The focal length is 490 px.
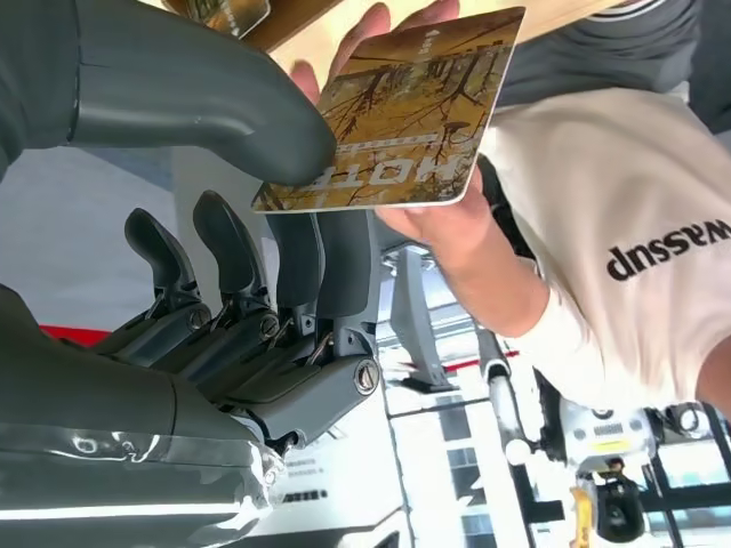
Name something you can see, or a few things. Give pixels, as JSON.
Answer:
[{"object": "card", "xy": [392, 109]}]

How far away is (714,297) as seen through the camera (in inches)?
21.70

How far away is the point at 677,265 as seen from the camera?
570 millimetres

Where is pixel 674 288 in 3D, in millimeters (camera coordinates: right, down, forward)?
(346, 16, 567)

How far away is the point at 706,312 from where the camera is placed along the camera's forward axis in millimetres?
551

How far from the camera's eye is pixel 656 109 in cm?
63.1

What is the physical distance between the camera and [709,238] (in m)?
0.568

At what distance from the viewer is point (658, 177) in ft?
1.954

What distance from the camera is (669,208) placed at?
58.4 centimetres

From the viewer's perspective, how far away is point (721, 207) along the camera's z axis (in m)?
0.576

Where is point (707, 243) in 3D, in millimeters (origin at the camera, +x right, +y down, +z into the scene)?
(381, -34, 567)
